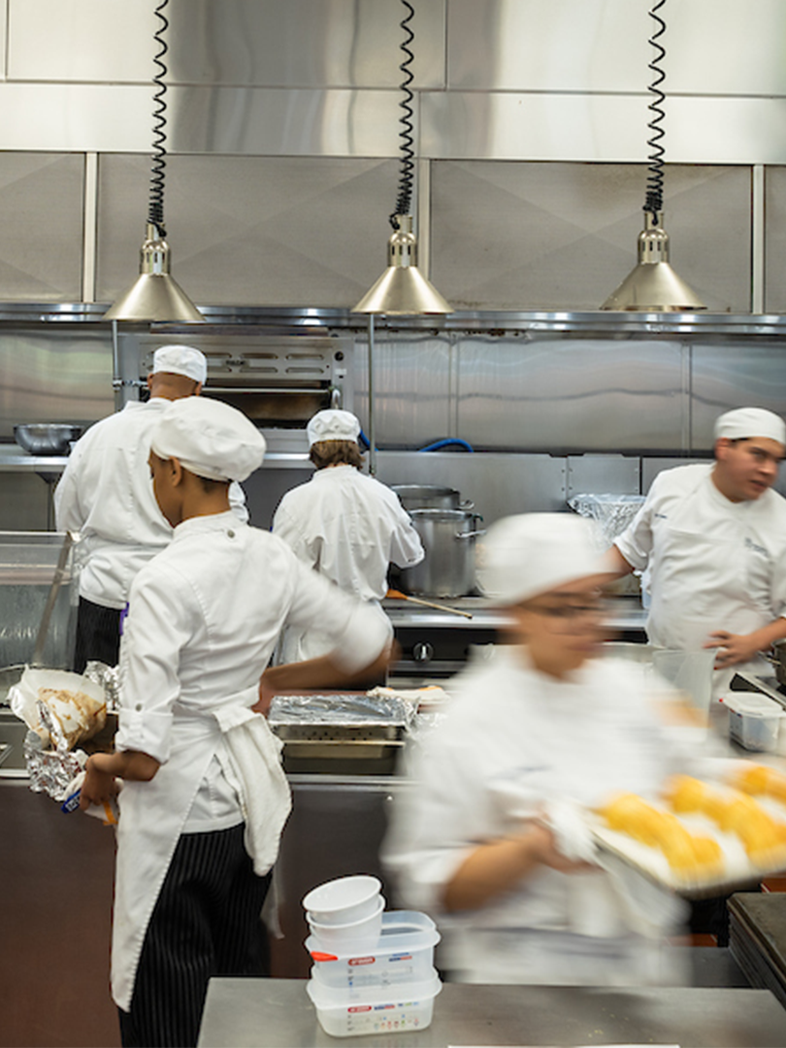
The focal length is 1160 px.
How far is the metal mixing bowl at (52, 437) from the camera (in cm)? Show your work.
Endpoints: (13, 432), (82, 432)
Actual size ≈ 30.3 cm
Size in the image = 82 - 13 = 69 px
Depth = focal length × actual size / size in the image = 1160 × 30.3 / 69 = 509.4 cm
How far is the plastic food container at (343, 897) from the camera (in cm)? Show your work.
Endpoints: (303, 907), (381, 887)
Actual size ≈ 11.6 cm
Size in the image = √((381 - 303)² + (907 - 887)²) = 81 px
Depth = focal length × actual size / size in the image = 1160 × 11.6 / 81 = 166.1 cm
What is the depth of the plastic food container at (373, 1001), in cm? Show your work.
Endpoints: (306, 992), (441, 988)
Actual size ≈ 18.9 cm
Size in the image = √((441 - 306)² + (992 - 988)²) = 135 px
Depth = focal length × actual size / size in the image = 1160 × 18.9 / 135 = 162.4 cm
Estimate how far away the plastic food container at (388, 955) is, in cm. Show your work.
Endpoints: (309, 953), (440, 939)
Actual size ≈ 18.6 cm
Size in the image = √((440 - 309)² + (953 - 939)²) = 132 px
Depth = focal length × actual size / size in the image = 1160 × 18.6 / 132 = 163.5 cm
